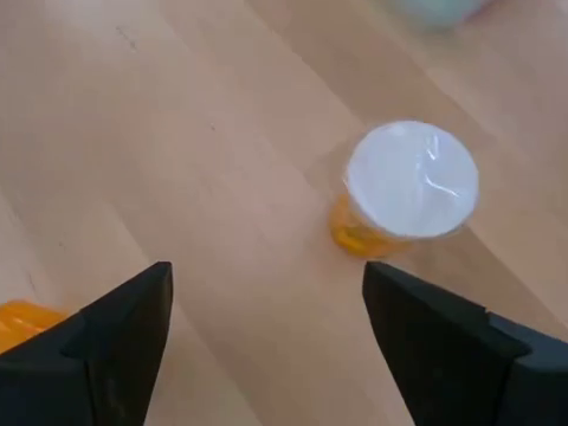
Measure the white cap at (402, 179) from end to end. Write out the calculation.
Actual size ≈ 4.5 cm
Edges: (346, 179), (477, 179)
Size in pixels = 477 − 346 = 131 px
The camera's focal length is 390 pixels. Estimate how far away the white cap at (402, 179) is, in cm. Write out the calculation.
Depth = focal length × actual size / size in pixels = 390 × 4.5 / 131 = 13.4 cm
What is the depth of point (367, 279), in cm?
10.5
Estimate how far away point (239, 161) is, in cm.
21.8
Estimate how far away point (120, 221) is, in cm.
21.3
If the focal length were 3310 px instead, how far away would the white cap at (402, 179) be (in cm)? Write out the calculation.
Depth = focal length × actual size / size in pixels = 3310 × 4.5 / 131 = 113.7 cm
